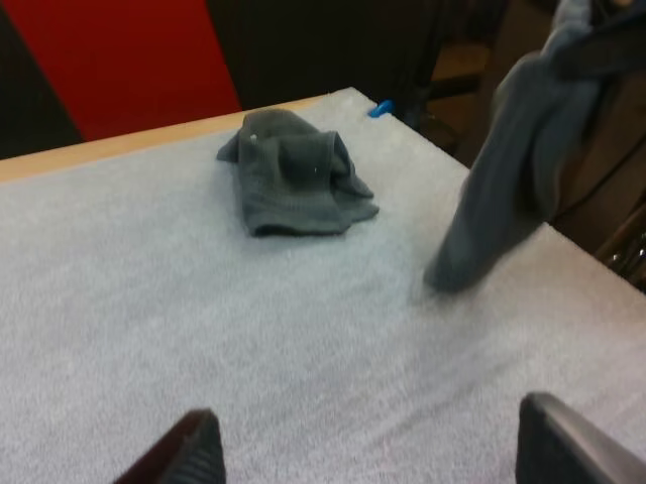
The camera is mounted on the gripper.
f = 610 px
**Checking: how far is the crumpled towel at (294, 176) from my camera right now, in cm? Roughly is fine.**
70 centimeters.

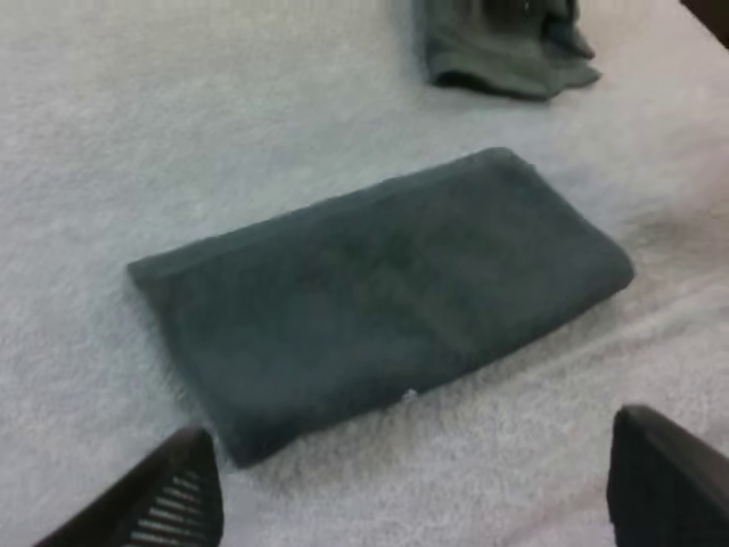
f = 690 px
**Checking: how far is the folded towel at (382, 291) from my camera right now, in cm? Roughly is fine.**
40 centimeters.

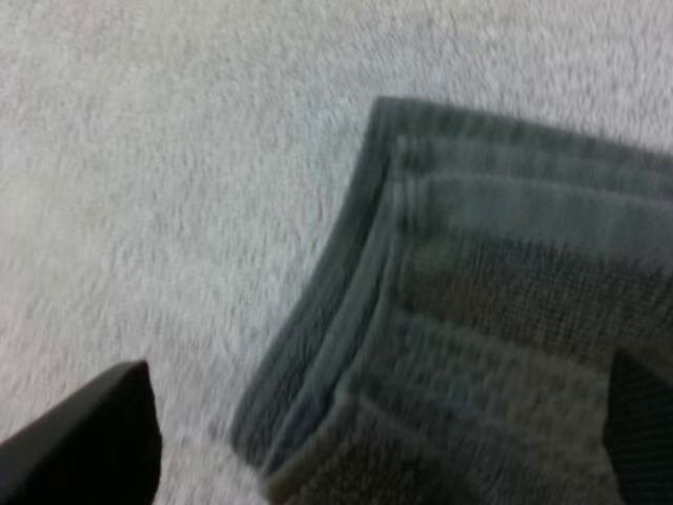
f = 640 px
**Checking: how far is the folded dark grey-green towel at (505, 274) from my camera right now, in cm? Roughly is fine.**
19 centimeters.

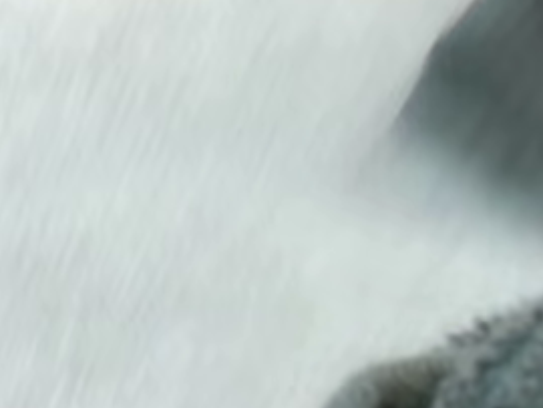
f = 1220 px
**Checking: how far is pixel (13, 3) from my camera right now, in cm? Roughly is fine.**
54 centimeters.

